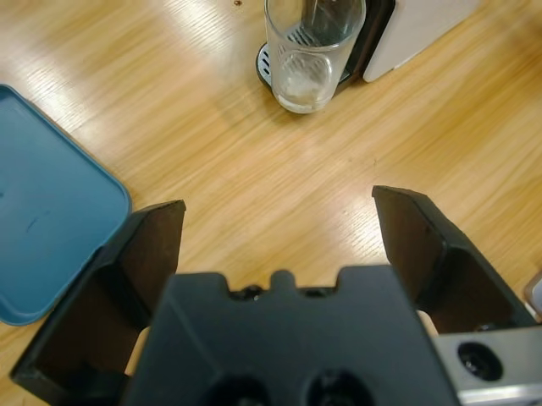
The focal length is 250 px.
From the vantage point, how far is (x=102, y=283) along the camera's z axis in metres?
0.07

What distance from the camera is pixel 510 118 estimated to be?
0.28 m

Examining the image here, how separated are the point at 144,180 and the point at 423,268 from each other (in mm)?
264

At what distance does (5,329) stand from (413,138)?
462mm

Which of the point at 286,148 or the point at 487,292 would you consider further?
the point at 286,148

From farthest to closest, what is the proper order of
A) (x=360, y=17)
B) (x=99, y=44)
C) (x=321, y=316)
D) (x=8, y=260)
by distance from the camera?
(x=99, y=44), (x=8, y=260), (x=360, y=17), (x=321, y=316)

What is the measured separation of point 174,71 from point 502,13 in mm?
422

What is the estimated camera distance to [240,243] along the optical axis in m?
0.25

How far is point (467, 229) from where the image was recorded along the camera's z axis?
0.26 metres

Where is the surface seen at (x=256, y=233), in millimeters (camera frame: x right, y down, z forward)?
(-21, 14, 254)

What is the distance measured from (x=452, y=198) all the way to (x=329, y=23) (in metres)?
0.21

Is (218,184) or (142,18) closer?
(218,184)

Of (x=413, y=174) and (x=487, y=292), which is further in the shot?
(x=413, y=174)

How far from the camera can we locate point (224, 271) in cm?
24.8

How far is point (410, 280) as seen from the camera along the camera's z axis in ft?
0.30

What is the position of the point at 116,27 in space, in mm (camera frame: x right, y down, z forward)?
(-189, -227, 291)

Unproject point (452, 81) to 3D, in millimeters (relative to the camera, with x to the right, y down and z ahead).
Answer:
(203, -159, 287)

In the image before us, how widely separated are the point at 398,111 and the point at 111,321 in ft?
1.03

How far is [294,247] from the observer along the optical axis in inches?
9.96

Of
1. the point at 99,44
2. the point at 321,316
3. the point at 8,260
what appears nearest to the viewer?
the point at 321,316

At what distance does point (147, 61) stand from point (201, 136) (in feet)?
0.37

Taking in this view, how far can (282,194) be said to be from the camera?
0.858ft

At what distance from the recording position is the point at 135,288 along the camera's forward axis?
0.261 ft
